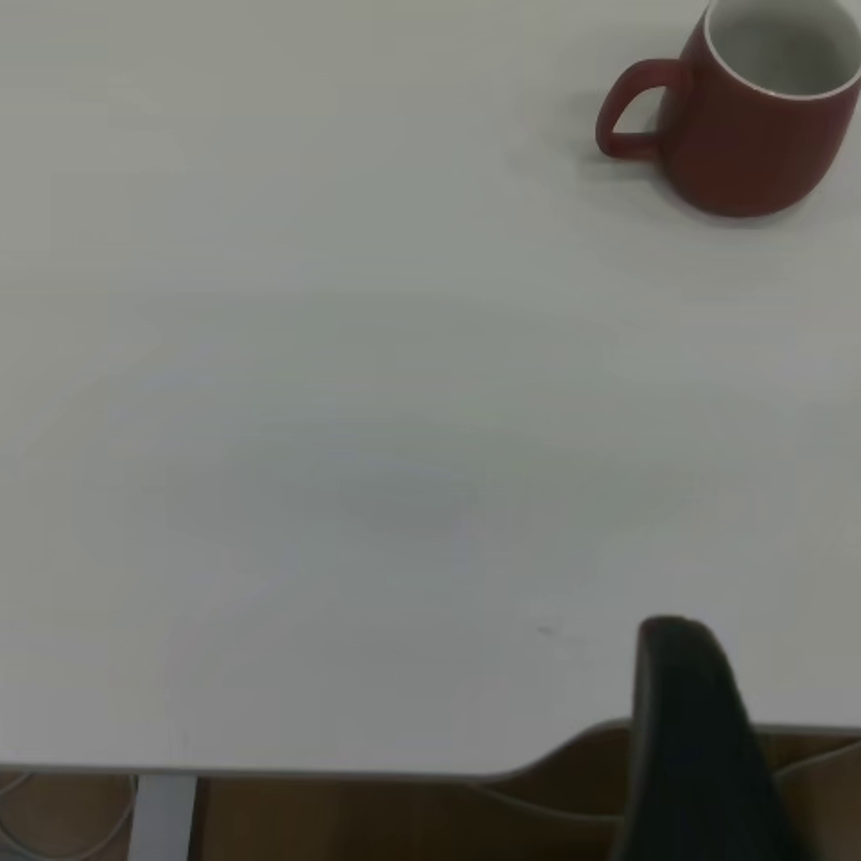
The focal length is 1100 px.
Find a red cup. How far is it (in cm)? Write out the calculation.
Pixel: (781, 144)
Opposite edges: (681, 56), (838, 145)
Span in pixels = sqrt((838 - 681)^2 + (145 - 56)^2) = 180 px
True span ≈ 9.1 cm
Distance = focal length * true span / span in pixels = 1100 * 9.1 / 180 = 55.6 cm
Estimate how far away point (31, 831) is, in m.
1.018
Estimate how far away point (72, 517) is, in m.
0.481
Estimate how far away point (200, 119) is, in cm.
58.2
